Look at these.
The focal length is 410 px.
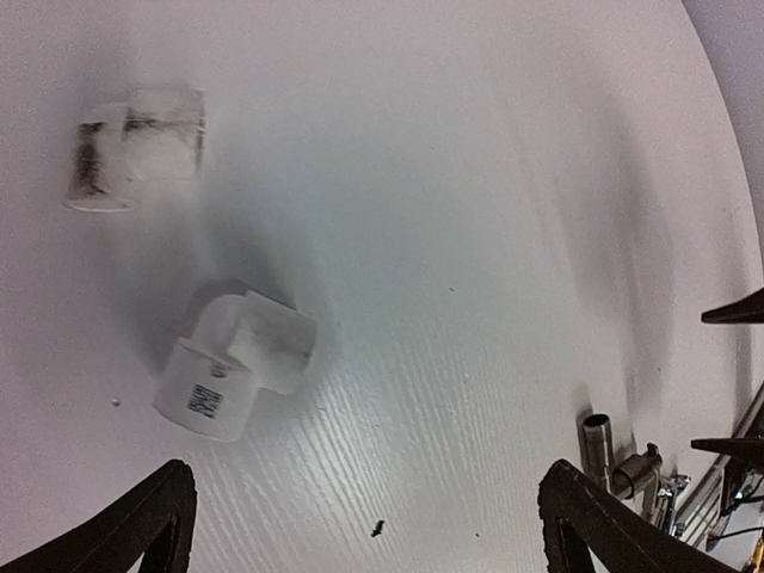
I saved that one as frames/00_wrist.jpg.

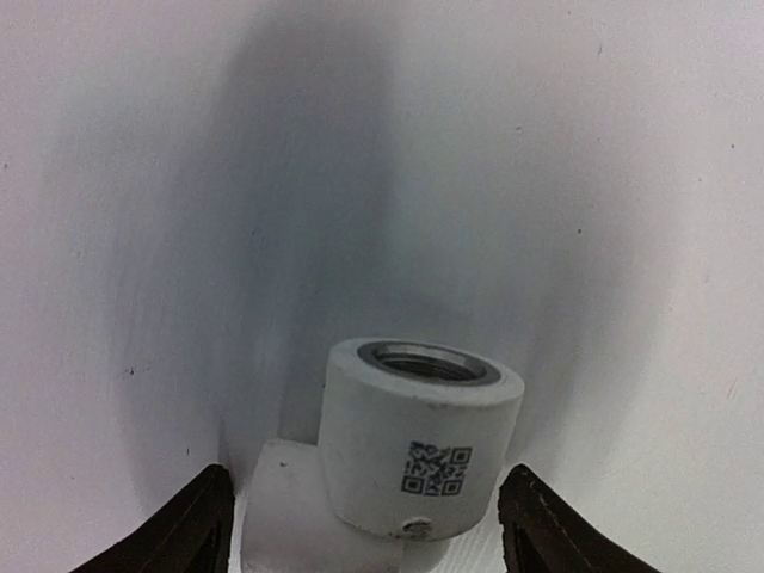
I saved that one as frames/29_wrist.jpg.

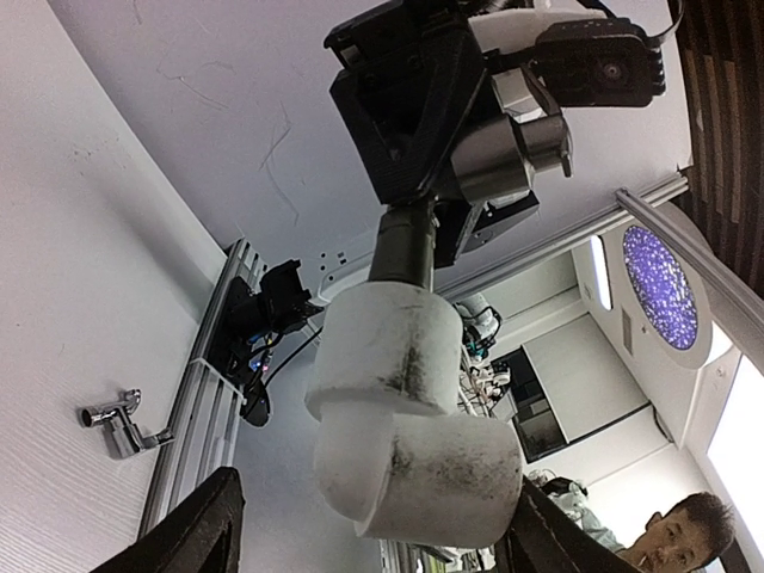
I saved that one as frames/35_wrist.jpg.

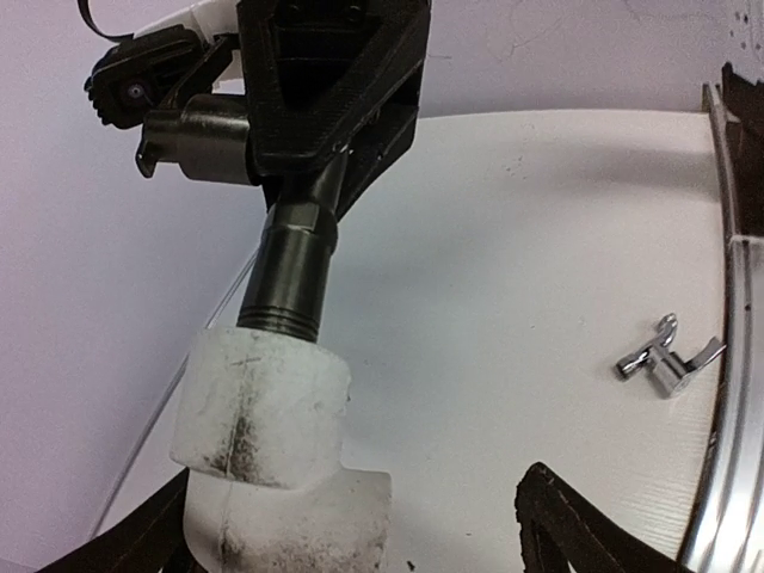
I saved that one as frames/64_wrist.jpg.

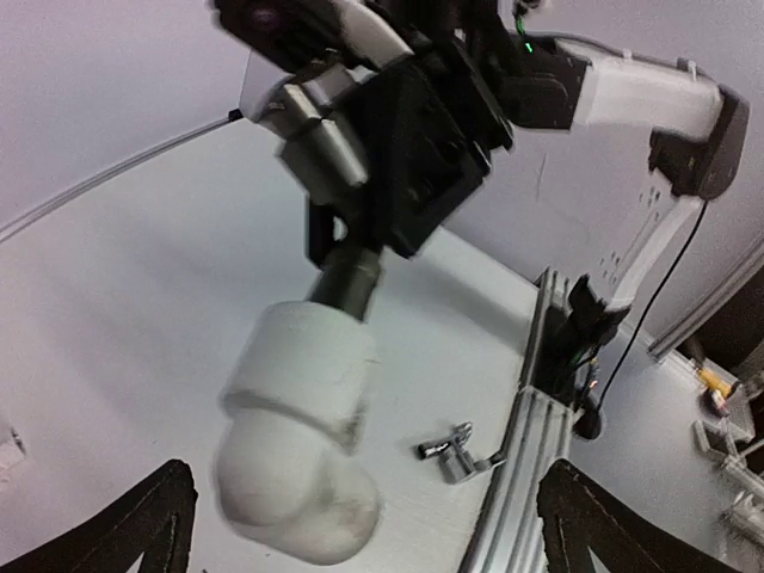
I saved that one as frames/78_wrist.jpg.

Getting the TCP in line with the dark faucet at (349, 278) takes 7 millimeters left and 34 millimeters up.
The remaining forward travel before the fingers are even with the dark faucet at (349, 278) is 49 millimeters.
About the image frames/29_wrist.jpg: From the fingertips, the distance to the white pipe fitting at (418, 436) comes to 46 millimeters.
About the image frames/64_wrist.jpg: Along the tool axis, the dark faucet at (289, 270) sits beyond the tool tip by 18 millimeters.
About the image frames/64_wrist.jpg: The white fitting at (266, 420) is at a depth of 67 millimeters.
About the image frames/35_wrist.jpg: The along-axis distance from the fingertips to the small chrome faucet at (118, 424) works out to 169 millimeters.
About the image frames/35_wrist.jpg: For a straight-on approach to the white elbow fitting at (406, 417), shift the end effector 7 millimeters right and 26 millimeters up.
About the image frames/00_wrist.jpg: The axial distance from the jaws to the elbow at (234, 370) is 56 millimeters.
